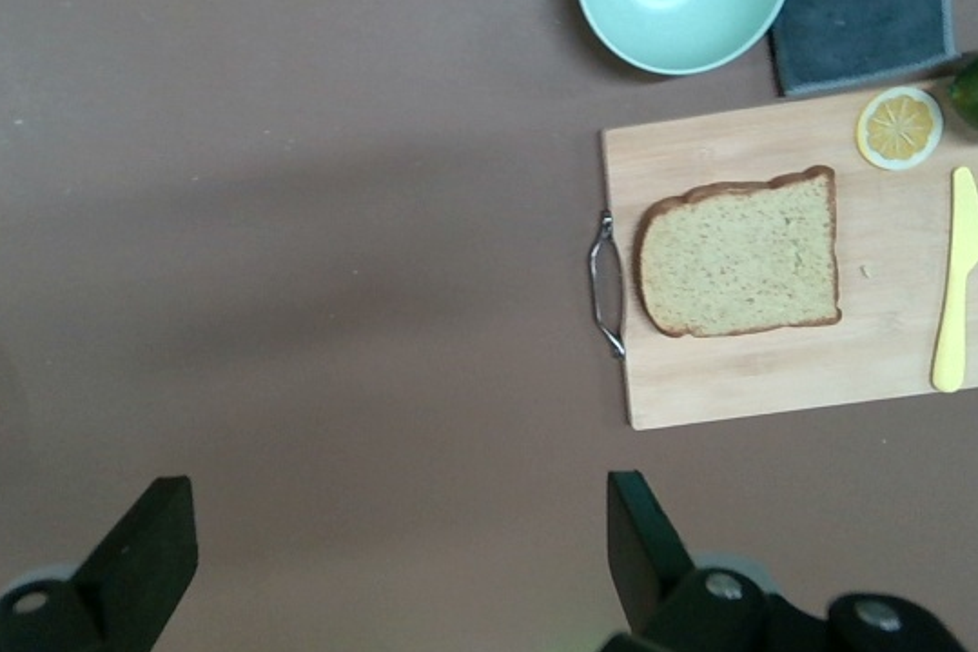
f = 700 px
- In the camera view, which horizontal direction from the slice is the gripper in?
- Left.
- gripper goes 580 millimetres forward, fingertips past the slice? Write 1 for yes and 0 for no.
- 1
